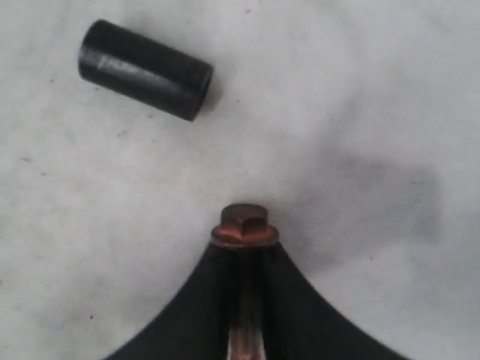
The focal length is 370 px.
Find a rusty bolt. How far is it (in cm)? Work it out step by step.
Position in the image: (244, 228)
Endpoints: (218, 226), (271, 226)
Size in pixels = 271 - 218 = 53 px
Real size ≈ 1.6 cm
Depth = focal length × real size / size in pixels = 370 × 1.6 / 53 = 11.2 cm
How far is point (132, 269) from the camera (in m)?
0.117
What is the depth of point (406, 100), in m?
0.116
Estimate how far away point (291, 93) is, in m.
0.114
